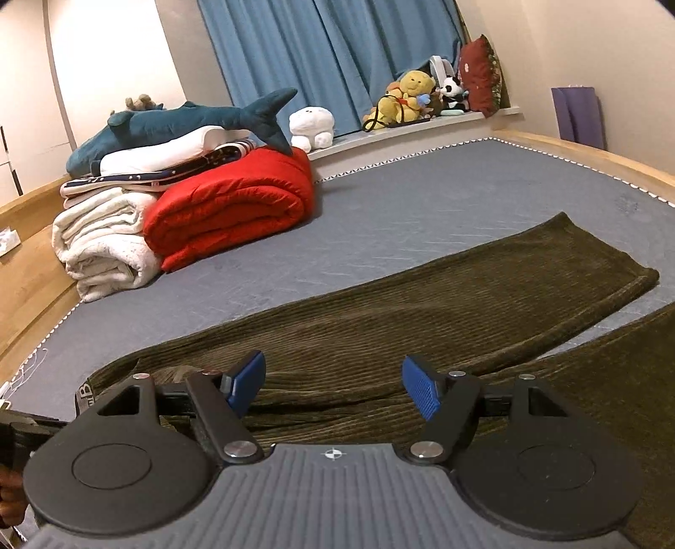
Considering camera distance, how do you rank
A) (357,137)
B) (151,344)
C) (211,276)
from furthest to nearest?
(357,137), (211,276), (151,344)

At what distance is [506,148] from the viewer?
1117 mm

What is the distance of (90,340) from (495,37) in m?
2.13

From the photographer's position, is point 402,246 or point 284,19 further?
point 284,19

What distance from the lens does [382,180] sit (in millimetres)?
1192

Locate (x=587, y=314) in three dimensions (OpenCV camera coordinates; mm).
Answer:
(313, 35, 309)

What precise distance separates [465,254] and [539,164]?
0.68m

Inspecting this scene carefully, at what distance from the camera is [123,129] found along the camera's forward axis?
0.99 metres

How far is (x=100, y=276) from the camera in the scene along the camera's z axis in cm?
106.9

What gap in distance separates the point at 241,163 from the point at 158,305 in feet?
1.73

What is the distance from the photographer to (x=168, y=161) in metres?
0.97

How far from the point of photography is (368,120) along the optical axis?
66.36 inches

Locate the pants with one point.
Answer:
(422,312)

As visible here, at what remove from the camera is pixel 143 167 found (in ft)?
3.20

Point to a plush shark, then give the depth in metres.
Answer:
(181, 122), 1.007 metres

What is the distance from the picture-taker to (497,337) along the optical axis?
0.34 metres

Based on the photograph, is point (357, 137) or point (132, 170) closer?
point (132, 170)

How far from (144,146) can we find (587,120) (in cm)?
185.2

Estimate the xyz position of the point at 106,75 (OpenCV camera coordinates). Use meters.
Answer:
(-1.282, -1.159, 1.087)

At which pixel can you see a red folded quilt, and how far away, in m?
(232, 211), 0.944 m
